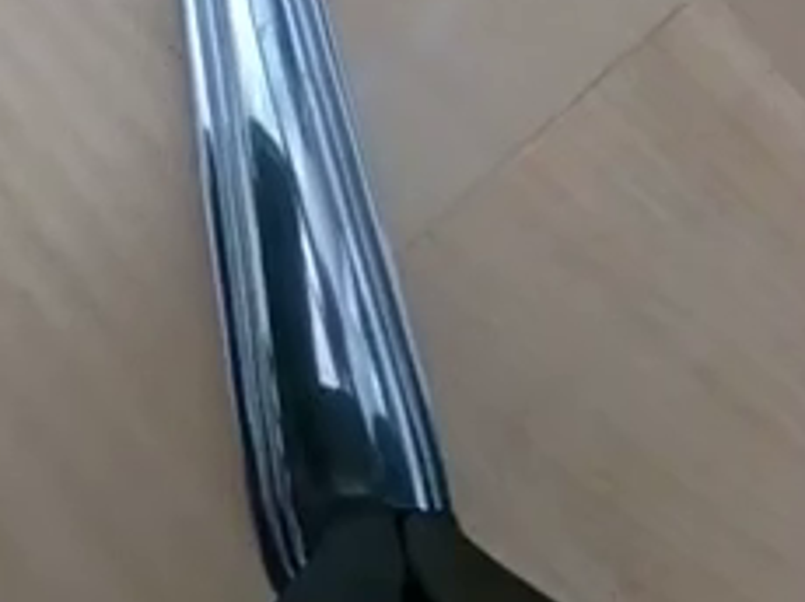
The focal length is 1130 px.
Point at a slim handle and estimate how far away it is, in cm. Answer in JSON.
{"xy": [253, 110], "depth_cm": 9.9}
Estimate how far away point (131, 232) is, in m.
0.100
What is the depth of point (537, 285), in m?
0.102
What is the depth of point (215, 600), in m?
0.101
